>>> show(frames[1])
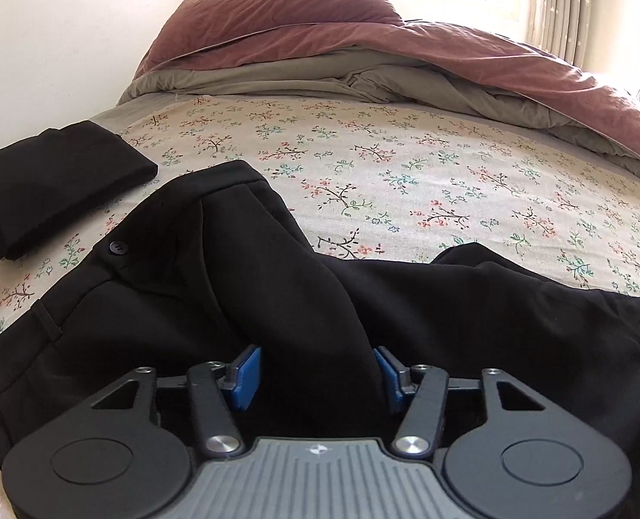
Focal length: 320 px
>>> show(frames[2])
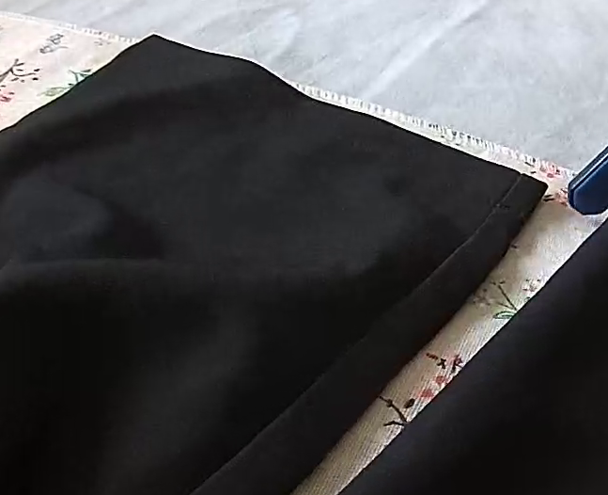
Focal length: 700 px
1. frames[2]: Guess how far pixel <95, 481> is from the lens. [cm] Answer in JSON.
{"result_cm": 16.3}
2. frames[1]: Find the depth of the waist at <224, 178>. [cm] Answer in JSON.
{"result_cm": 21.1}
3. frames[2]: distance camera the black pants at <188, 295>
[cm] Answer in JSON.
{"result_cm": 19.2}
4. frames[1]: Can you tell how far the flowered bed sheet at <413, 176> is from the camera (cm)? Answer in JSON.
{"result_cm": 33.9}
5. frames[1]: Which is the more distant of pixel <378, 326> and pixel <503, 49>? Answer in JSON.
{"result": "pixel <503, 49>"}
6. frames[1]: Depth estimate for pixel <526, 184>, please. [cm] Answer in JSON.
{"result_cm": 34.5}
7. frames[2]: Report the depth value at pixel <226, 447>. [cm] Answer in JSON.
{"result_cm": 17.0}
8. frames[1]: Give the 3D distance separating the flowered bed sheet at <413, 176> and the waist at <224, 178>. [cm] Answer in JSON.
{"result_cm": 21.6}
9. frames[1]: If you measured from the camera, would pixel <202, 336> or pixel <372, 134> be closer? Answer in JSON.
{"result": "pixel <202, 336>"}
